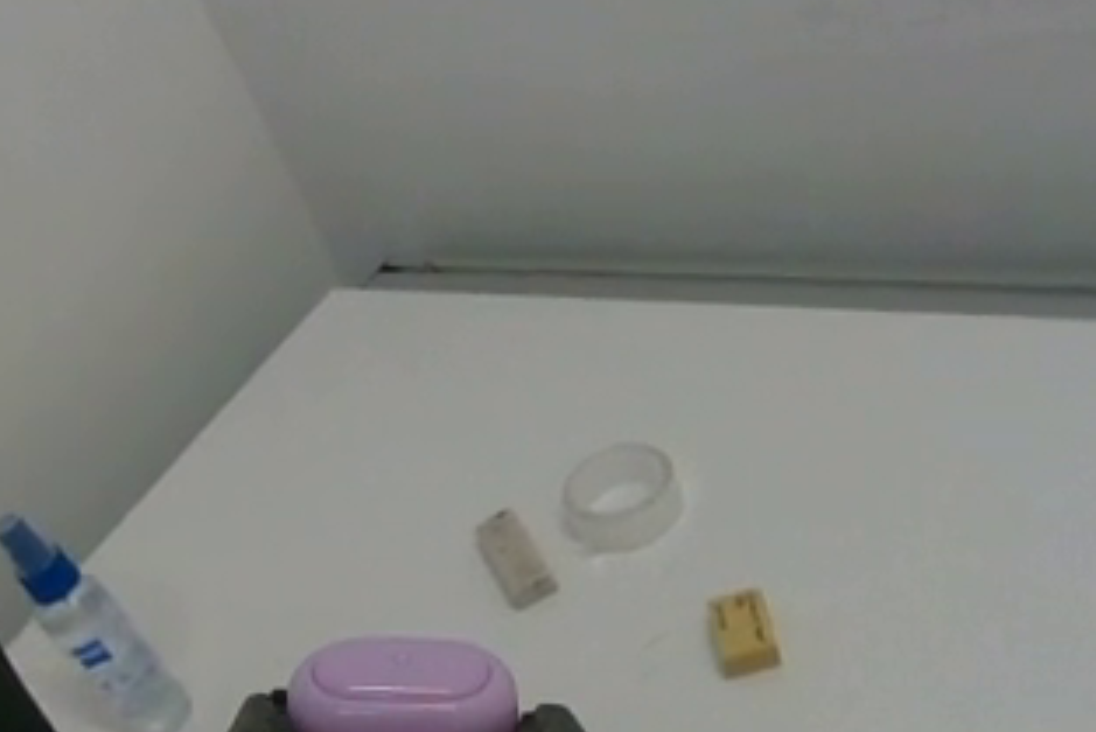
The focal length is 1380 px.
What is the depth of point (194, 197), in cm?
90.0
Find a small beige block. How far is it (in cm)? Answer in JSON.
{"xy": [523, 572], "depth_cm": 60.2}
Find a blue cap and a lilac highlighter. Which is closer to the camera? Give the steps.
Blue cap: pixel (47, 572), depth: about 56.9 cm
Lilac highlighter: pixel (404, 726), depth: about 13.4 cm
Comparison: 13.4 < 56.9
Closer: lilac highlighter
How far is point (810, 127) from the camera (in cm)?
69.8
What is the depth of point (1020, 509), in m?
0.53
